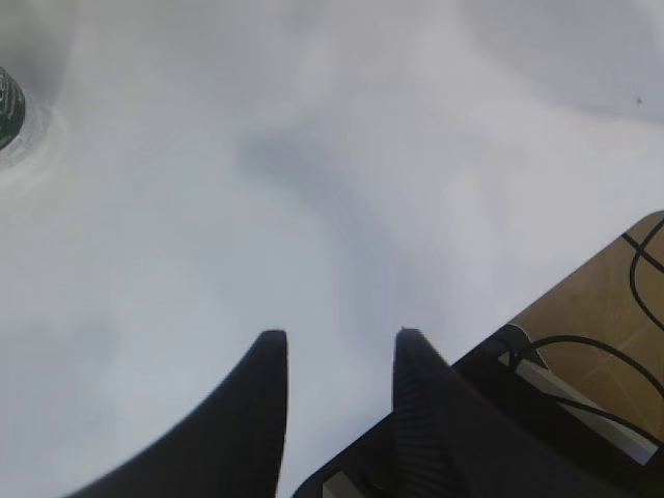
What's the camera-distance offset of the spot at <299, 88> beyond the spot at <34, 365>?
2.3 inches.
What's the camera depth reading for the spot at <212, 299>?
12.6 inches.
Need depth of the spot at <361, 39> from the camera.
14.6 inches.
Work out how far the spot at <382, 313> is from the camera's viewpoint.
13.1 inches.
Checking: how far is the spot at <380, 139> from my camera right now?
14.1 inches.
Length of the straight line joining the spot at <379, 299> and the spot at <361, 39>?
7.3 inches.
What's the range from the camera to the spot at <379, 299>?
13.2 inches.
